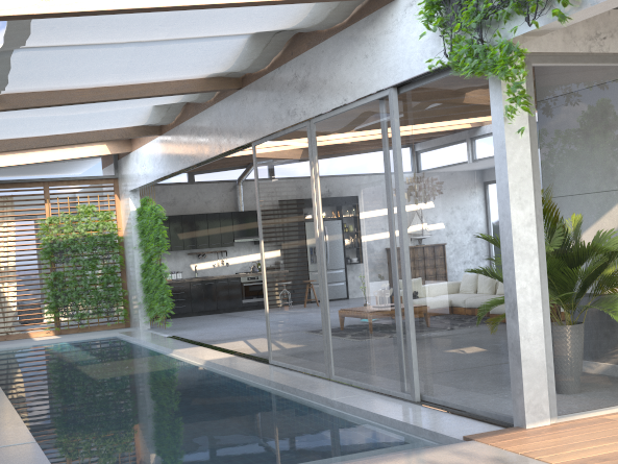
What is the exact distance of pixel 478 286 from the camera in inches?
280

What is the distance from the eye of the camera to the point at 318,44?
938cm

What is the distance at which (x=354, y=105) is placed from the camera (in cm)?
868

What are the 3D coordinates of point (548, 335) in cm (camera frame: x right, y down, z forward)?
(171, 74, 661)

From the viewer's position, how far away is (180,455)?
6879mm

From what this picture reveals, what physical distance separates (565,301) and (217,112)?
6925 millimetres

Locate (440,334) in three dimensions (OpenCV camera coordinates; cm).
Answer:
(109, 85, 768)

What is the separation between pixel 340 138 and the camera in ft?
29.6

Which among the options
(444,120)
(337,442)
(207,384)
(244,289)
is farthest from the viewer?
(244,289)

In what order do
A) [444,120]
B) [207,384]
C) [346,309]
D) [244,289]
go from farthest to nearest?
1. [244,289]
2. [207,384]
3. [346,309]
4. [444,120]

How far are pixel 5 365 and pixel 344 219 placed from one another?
7361 mm

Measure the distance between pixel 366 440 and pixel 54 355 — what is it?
30.7 feet

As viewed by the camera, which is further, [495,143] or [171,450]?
[171,450]

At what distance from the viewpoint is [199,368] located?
11895mm

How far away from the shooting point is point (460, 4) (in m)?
6.73

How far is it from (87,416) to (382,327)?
9.86 ft

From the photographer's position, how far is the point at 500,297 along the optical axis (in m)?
6.85

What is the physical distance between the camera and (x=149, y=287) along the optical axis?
691 inches

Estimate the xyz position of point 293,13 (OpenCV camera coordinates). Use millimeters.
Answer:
(-141, -1958, 8342)

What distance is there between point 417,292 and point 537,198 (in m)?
1.72

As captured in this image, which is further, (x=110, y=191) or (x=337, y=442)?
(x=110, y=191)

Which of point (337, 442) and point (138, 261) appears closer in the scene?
point (337, 442)

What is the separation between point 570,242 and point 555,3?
1.83 meters
